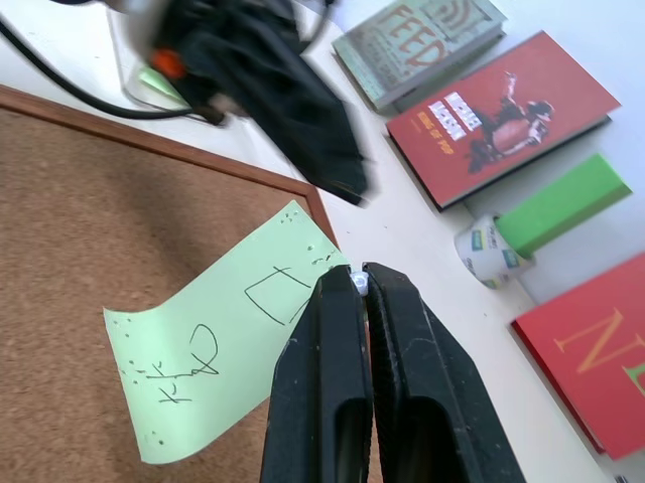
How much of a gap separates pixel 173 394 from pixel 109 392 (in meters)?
0.027

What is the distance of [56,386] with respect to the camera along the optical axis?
0.522 ft

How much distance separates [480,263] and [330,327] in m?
0.506

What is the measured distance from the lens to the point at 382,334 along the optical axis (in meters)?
0.072

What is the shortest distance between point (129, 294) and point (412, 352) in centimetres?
17.9

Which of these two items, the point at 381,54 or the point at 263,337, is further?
the point at 381,54

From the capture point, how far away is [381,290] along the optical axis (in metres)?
0.081

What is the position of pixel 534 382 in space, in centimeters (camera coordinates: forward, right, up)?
(45.2, 24.9, -16.4)

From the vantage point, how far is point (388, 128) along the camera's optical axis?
63.7 centimetres

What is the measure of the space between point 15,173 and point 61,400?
12.3 centimetres

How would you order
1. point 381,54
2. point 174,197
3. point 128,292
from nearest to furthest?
point 128,292
point 174,197
point 381,54

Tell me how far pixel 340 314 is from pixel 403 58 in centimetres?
70.7

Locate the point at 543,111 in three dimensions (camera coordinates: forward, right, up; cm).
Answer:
(56.7, 32.5, 18.8)

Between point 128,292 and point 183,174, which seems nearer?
point 128,292

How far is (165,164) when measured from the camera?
284 millimetres

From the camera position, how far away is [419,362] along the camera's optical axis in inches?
2.50

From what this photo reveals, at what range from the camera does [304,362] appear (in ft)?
0.219

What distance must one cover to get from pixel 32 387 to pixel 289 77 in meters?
0.157

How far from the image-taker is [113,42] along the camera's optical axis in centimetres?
32.6

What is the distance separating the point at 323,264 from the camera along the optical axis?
125mm

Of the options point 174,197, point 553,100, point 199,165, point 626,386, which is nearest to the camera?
point 174,197

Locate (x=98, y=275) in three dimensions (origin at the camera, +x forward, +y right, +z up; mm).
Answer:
(199, -112, -17)

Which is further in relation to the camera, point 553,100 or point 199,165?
point 553,100
